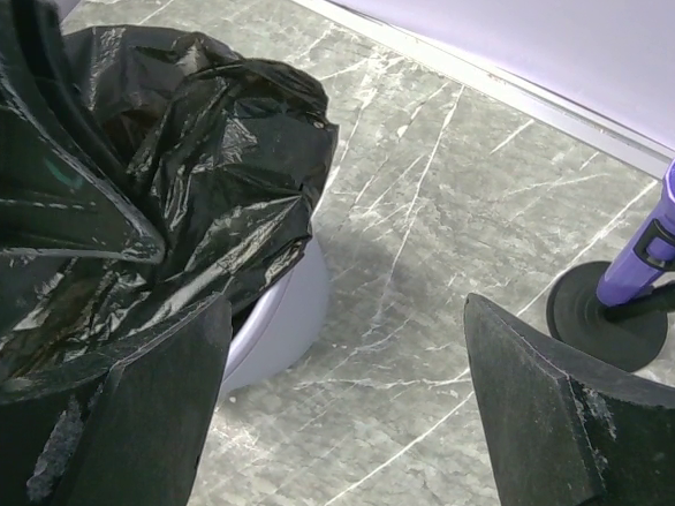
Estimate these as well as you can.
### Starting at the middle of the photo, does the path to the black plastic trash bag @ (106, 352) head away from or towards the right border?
away from

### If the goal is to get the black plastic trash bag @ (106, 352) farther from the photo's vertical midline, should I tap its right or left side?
right

